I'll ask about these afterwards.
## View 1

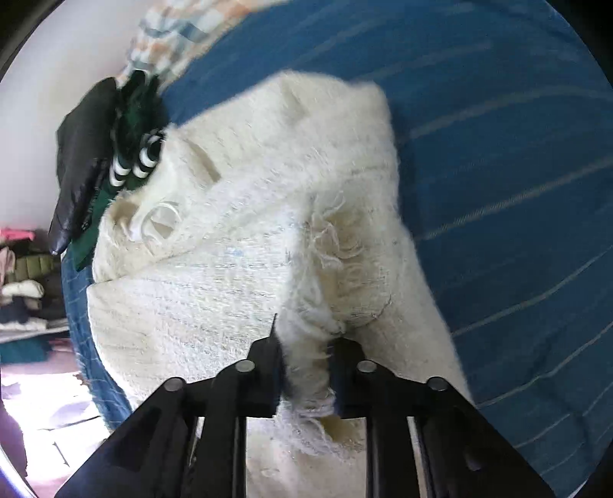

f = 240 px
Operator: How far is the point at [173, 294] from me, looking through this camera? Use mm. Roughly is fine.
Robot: 157 millimeters
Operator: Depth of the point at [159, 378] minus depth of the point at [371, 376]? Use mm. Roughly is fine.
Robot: 78 millimeters
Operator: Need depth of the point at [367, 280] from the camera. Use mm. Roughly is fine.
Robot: 109 millimeters
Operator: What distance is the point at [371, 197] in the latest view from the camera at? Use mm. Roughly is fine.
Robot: 118 millimeters
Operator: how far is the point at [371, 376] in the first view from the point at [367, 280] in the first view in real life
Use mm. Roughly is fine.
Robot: 48 millimeters
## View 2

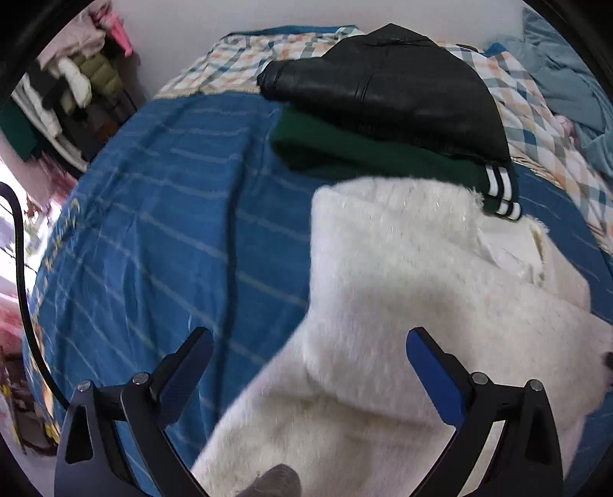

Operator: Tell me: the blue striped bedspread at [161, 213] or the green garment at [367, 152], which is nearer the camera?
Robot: the green garment
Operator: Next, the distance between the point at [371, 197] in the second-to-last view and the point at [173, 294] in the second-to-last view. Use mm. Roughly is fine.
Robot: 150 millimeters
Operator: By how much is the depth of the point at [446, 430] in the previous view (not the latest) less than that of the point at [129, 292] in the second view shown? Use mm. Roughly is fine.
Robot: 211 millimeters
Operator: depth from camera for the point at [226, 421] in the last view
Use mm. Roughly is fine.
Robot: 166 millimeters
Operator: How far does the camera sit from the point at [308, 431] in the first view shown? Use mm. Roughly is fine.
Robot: 92 millimeters
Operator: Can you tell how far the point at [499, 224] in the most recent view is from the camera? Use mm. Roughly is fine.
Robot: 227 millimeters
